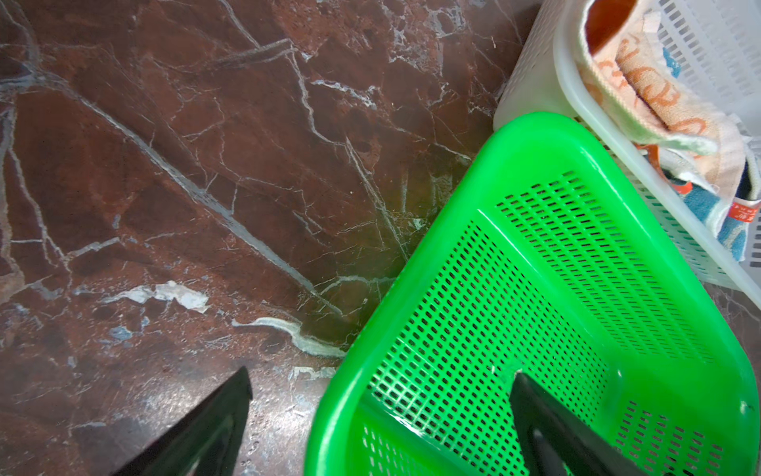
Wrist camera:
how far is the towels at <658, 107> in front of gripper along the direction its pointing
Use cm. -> 22.5 centimeters
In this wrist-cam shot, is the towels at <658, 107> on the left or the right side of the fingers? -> right
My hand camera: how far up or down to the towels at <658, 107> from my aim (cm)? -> up by 7.6 centimeters
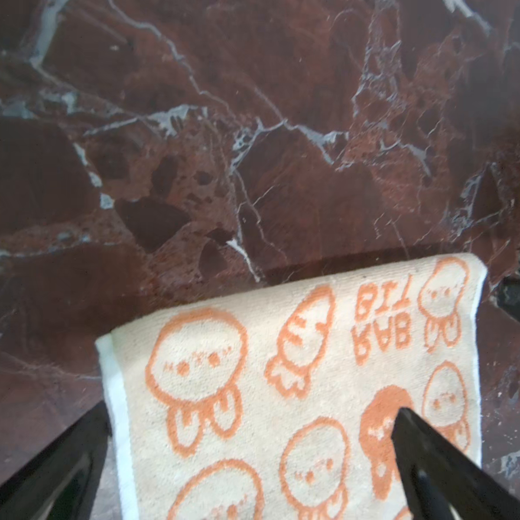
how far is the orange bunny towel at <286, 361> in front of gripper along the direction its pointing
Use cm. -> 5.7 centimeters
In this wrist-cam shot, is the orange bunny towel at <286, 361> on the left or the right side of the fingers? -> right
